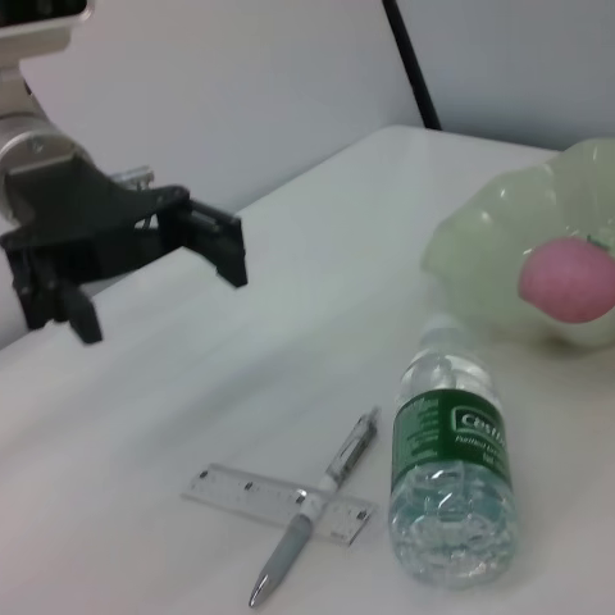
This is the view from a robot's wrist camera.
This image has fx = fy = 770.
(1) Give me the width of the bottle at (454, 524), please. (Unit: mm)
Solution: 55 mm
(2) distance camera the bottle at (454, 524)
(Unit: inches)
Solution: 13.4 in
